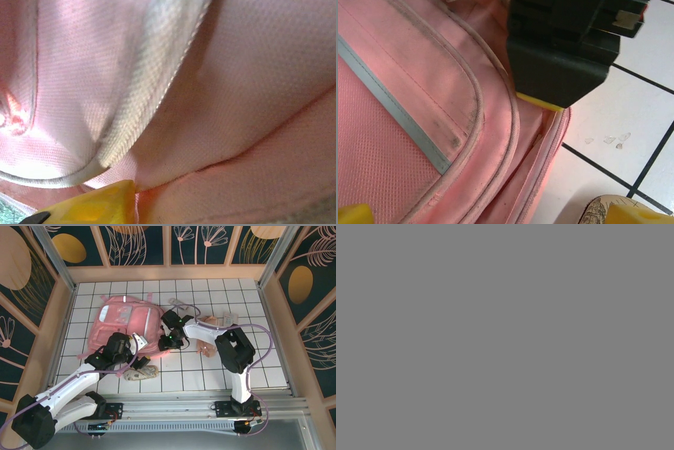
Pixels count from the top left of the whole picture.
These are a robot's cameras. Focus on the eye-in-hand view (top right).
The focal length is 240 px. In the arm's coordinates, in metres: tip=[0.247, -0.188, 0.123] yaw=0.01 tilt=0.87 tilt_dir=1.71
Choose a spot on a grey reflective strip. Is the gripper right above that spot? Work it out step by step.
Grey reflective strip: pixel (384, 91)
Going straight down, the gripper lands at: (497, 220)
Error right in the picture ≈ -0.078 m
Error up in the picture ≈ 0.085 m
Picture right, in the arm's axes = (cos(yaw), sin(yaw)) = (cos(0.01), sin(0.01)) = (1.000, 0.010)
Picture up, in the arm's axes = (-sin(yaw), cos(yaw)) = (-0.010, 1.000)
Move = error right × picture right + error up × picture up = -0.078 × (1.000, 0.010) + 0.085 × (-0.010, 1.000) = (-0.079, 0.084) m
New position = tip + move = (0.247, -0.188) + (-0.079, 0.084) = (0.168, -0.104) m
Length of the move = √((-0.079)² + 0.084²) = 0.115 m
Lined up (within 0.02 m)? 0.115 ≥ 0.02, so no
